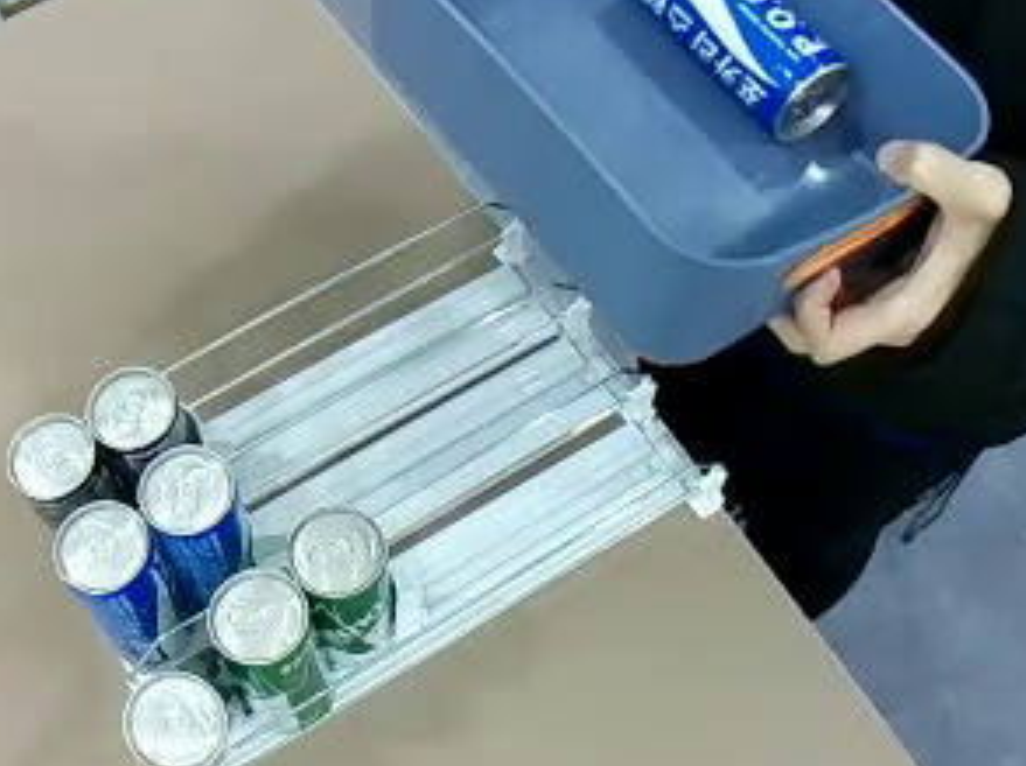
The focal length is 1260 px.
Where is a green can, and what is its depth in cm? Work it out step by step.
Location: (264, 624)
Endpoints: (227, 660), (312, 639)
Size in the image = √((312 − 227)² + (660 − 639)²) = 88 px
True size ≈ 4.4 cm
Depth = focal length × true size ÷ size in the image = 1260 × 4.4 ÷ 88 = 63.0 cm
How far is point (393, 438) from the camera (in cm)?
81.6
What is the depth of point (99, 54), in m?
0.94
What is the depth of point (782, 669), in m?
0.77
